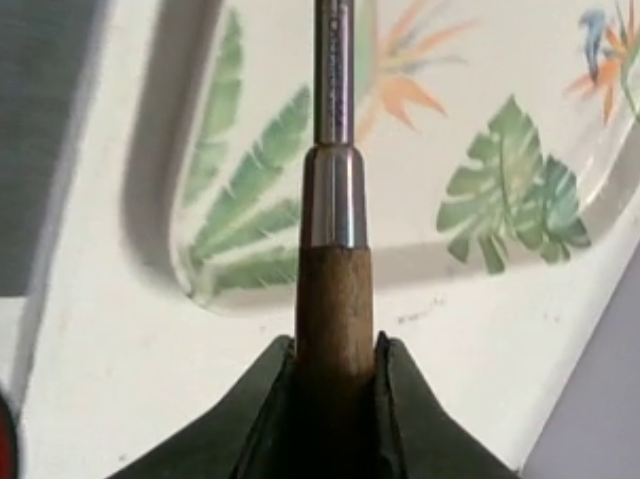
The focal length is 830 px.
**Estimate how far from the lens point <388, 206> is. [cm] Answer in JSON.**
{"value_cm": 32.7}

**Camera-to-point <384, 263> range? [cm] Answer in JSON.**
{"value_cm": 33.5}

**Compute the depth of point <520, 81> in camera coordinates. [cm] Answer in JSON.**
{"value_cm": 34.2}

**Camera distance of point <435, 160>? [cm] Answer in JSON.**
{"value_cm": 33.1}

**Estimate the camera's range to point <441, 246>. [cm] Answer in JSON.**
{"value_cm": 36.4}

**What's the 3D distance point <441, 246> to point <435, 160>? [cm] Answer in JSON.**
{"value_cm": 4.8}

